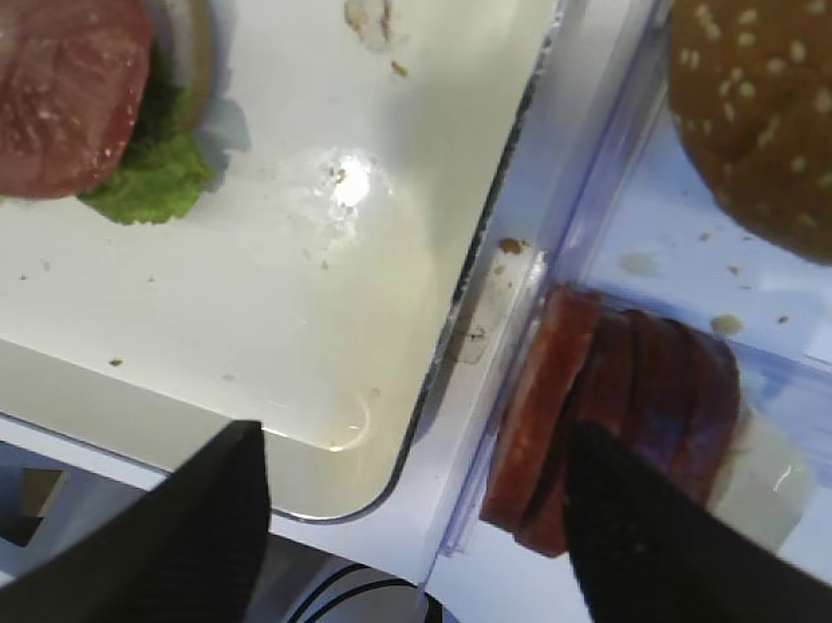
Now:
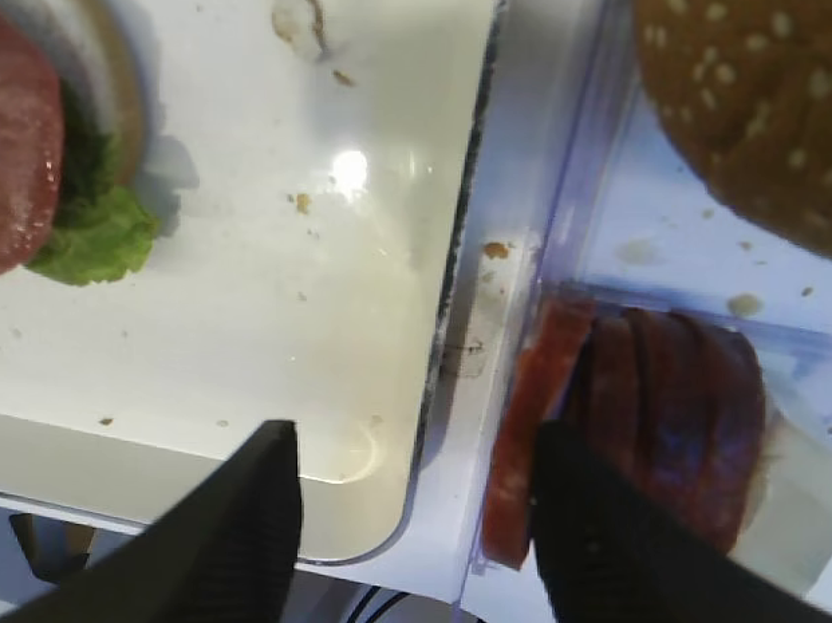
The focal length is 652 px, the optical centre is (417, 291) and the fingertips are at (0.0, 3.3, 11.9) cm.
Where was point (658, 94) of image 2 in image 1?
[683, 110]
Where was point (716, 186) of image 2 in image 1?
[723, 195]
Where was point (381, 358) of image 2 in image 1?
[389, 334]
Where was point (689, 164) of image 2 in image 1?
[701, 176]
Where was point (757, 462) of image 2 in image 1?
[726, 455]
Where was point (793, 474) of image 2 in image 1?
[756, 468]
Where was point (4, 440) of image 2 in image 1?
[12, 366]
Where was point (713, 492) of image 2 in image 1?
[686, 474]
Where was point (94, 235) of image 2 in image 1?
[150, 177]
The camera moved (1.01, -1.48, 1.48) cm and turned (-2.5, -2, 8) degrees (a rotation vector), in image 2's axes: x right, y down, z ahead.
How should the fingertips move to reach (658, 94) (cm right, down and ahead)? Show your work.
Same point in image 1: (683, 110)
Lens distortion: small
Without the rotation = (683, 110) rotated by (2.5, 2, -8) degrees = (683, 38)
Shift in y = 38 - 94 = -56 px
Pixels from centre = 38 - 291 = -253 px
Depth = (focal length * move down - pixels from centre * move ahead) / shift = (652 * (-1.48) - (-253) * 1.48) / (-56) = (-964.96 - (-374.44)) / (-56) = -590.52 / (-56) = 10.5 cm
Right of the camera = (x - centre x) * depth / focal length = (658 - 417) * 10.5 / 652 = 3.9 cm
Down from the camera = (y - centre y) * depth / focal length = (94 - 291) * 10.5 / 652 = -3.2 cm
From the fingertips = (right, down, depth) - fingertips = (3.9, -3.2, 10.5) - (0.0, 3.3, 11.9) = (3.9, -6.5, -1.4) cm
Between the fingers? no
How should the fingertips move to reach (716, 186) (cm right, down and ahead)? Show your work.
Same point in image 1: (723, 195)
Lens distortion: small
Without the rotation = (723, 195) rotated by (2.5, 2, -8) degrees = (735, 119)
Shift in y = 119 - 186 = -67 px
Pixels from centre = 119 - 291 = -172 px
Depth = (focal length * move down - pixels from centre * move ahead) / shift = (652 * (-1.48) - (-172) * 1.48) / (-67) = (-964.96 - (-254.56)) / (-67) = -710.4 / (-67) = 10.6 cm
Right of the camera = (x - centre x) * depth / focal length = (716 - 417) * 10.6 / 652 = 4.9 cm
Down from the camera = (y - centre y) * depth / focal length = (186 - 291) * 10.6 / 652 = -1.7 cm
From the fingertips = (right, down, depth) - fingertips = (4.9, -1.7, 10.6) - (0.0, 3.3, 11.9) = (4.9, -5.0, -1.3) cm
Between the fingers? no
